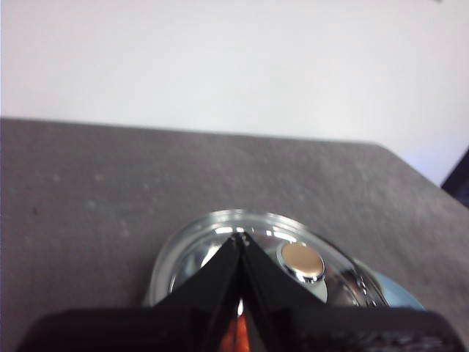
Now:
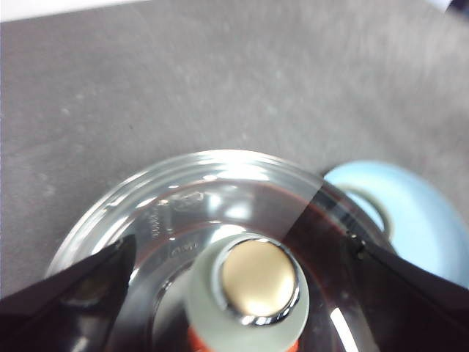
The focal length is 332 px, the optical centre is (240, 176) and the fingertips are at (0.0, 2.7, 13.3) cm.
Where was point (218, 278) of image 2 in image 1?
[280, 258]
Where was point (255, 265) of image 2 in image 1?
[299, 256]
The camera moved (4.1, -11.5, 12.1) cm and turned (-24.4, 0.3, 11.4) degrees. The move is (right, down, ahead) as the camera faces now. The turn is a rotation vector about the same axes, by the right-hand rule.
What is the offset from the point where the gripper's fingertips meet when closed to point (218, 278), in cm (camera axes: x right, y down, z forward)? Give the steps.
Match in image 1: (280, 258)
Lens distortion: small
With the camera's turn undone = (280, 258) rotated by (24.4, -0.3, -11.4) degrees = (279, 106)
Parallax in y = 106 - 278 = -172 px
Pixels from centre = 106 - 176 = -70 px
Depth = (focal length * move down - pixels from centre * move ahead) / parallax = (332 * (-11.5) - (-70) * 12.1) / (-172) = (-3818 - (-847)) / (-172) = -2971 / (-172) = 17.3 cm
Right of the camera = (x - centre x) * depth / focal length = (218 - 240) * 17.3 / 332 = -1.1 cm
Down from the camera = (y - centre y) * depth / focal length = (278 - 176) * 17.3 / 332 = 5.3 cm
Offset = (right, down, depth) - fingertips = (-1.1, 5.3, 17.3) - (0.0, 2.7, 13.3) = (-1.1, 2.6, 4.0) cm
Would the fingertips close on that exact spot? no
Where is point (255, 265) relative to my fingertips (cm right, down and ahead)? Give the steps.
Match in image 1: (299, 256)
Lens distortion: small
With the camera's turn undone = (299, 256) rotated by (24.4, -0.3, -11.4) degrees = (297, 100)
Parallax in y = 100 - 265 = -165 px
Pixels from centre = 100 - 176 = -76 px
Depth = (focal length * move down - pixels from centre * move ahead) / parallax = (332 * (-11.5) - (-76) * 12.1) / (-165) = (-3818 - (-919.6)) / (-165) = -2898.4 / (-165) = 17.6 cm
Right of the camera = (x - centre x) * depth / focal length = (255 - 240) * 17.6 / 332 = 0.8 cm
Down from the camera = (y - centre y) * depth / focal length = (265 - 176) * 17.6 / 332 = 4.7 cm
Offset = (right, down, depth) - fingertips = (0.8, 4.7, 17.6) - (0.0, 2.7, 13.3) = (0.8, 2.0, 4.3) cm
Would the fingertips close on that exact spot? no
